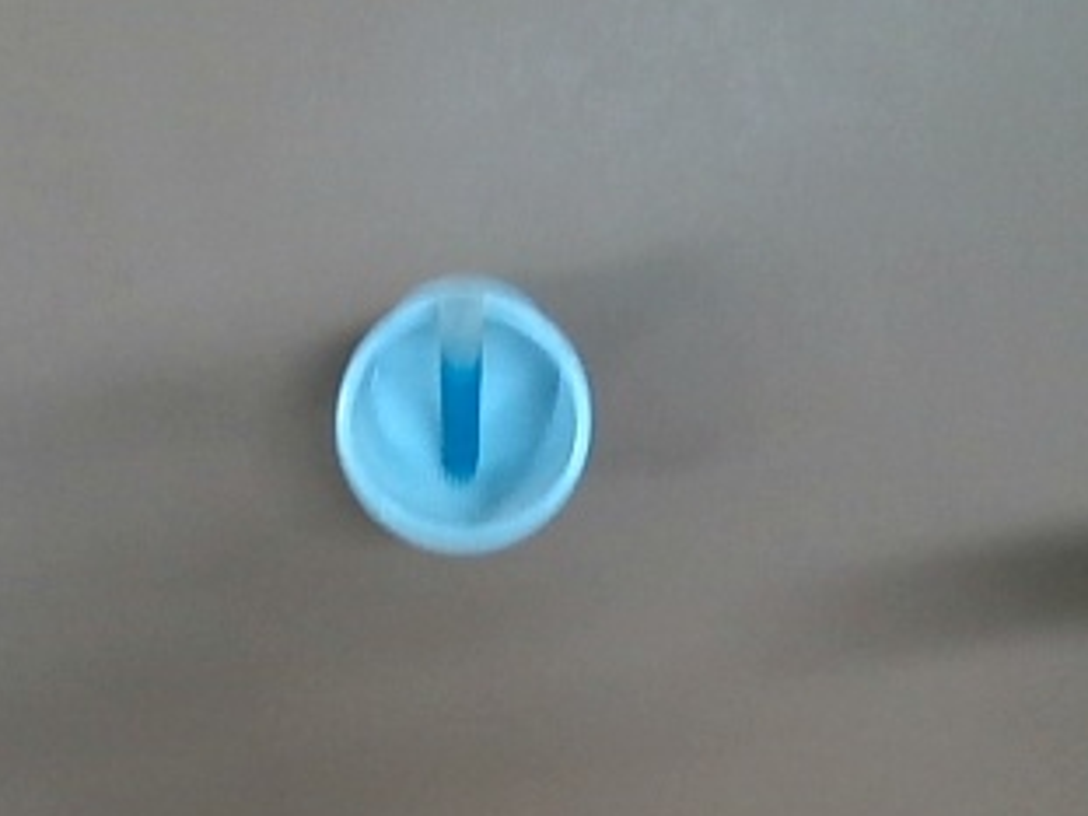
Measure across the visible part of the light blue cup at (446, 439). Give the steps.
Real size ≈ 9.3 cm
Edge pixels: (371, 515), (557, 329)
Size in the image = √((557 − 371)² + (515 − 329)²) = 263 px
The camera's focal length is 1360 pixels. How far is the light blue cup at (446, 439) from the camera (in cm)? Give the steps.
Distance = focal length × real size / size in the image = 1360 × 9.3 / 263 = 48.1 cm
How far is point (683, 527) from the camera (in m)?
0.586
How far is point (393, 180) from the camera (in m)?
0.551
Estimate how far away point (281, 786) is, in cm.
62.6
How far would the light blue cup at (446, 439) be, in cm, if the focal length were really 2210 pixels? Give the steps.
Distance = focal length × real size / size in the image = 2210 × 9.3 / 263 = 78.1 cm
